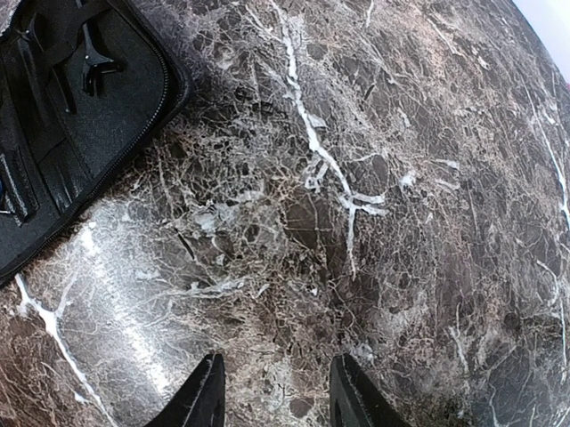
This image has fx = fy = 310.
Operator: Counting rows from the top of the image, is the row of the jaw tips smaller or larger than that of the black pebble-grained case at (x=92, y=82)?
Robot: larger
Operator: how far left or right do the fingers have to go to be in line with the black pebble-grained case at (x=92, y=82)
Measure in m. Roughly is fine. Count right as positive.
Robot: -0.11
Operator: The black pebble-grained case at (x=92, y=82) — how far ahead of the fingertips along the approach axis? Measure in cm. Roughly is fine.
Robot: 11
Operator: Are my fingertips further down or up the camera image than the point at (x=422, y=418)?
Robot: up
